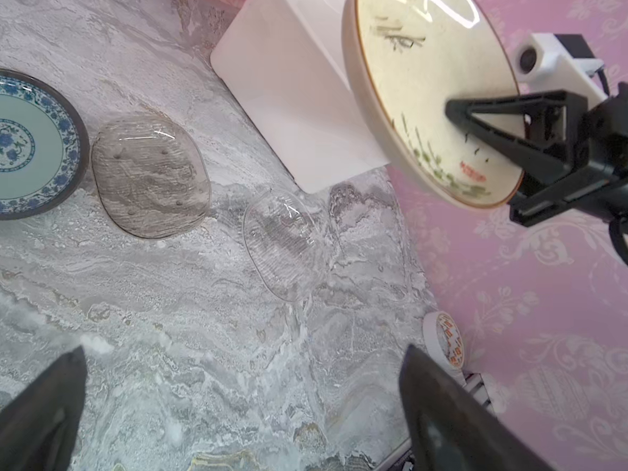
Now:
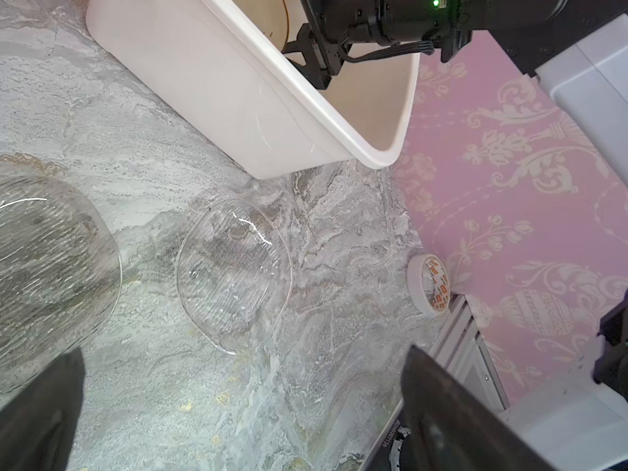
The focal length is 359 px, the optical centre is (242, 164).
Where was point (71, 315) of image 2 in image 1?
[171, 218]
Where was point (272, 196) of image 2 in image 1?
[313, 209]
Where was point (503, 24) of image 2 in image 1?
moved
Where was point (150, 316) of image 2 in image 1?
[219, 246]
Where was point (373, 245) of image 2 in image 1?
[392, 285]
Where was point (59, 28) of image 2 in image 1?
[194, 56]
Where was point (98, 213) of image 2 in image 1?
[199, 164]
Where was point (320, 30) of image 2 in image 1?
hidden
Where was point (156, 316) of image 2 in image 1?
[223, 248]
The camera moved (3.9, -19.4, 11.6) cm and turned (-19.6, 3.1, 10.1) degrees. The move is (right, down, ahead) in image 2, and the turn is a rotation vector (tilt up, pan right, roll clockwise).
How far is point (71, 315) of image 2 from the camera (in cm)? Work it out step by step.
Same point in image 1: (171, 218)
Lens distortion: small, but non-square pixels can throw off triangulation
Depth ≈ 31.2 cm
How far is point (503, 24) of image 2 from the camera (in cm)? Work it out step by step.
Same point in image 1: it moved, so can't triangulate
Depth ≈ 23.0 cm
